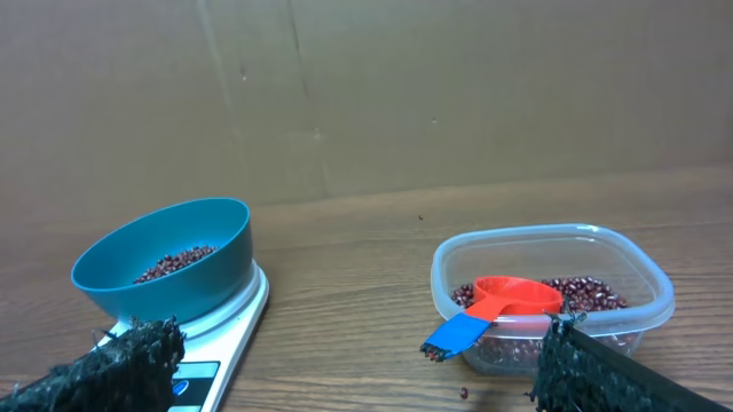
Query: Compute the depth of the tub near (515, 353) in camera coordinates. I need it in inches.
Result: The camera is 10.3 in from the tub near (515, 353).
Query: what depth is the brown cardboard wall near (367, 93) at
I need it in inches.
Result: Close to 22.7 in.
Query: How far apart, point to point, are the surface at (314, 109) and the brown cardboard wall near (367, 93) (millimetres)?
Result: Approximately 89 mm.
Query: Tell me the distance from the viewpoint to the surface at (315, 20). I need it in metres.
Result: Close to 0.542 m.
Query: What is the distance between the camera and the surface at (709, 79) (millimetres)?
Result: 506 mm or so.
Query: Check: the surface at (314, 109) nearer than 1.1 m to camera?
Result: Yes.
